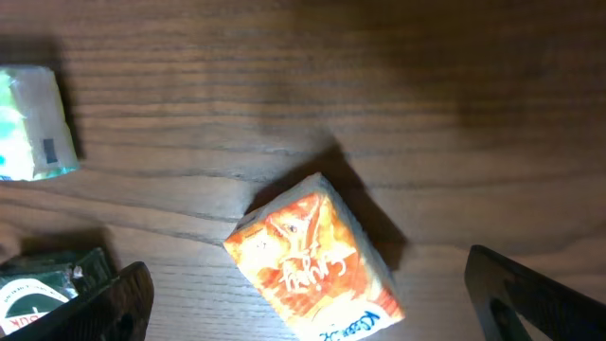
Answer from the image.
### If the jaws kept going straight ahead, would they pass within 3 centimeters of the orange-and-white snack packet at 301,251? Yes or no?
yes

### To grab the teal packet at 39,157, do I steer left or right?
left

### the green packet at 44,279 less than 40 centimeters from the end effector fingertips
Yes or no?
yes

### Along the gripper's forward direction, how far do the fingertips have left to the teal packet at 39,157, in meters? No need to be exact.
0.06 meters

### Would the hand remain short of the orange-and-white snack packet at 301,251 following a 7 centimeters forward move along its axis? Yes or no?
no

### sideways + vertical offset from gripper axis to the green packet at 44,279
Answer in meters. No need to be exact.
0.14 meters to the left, 0.05 meters down

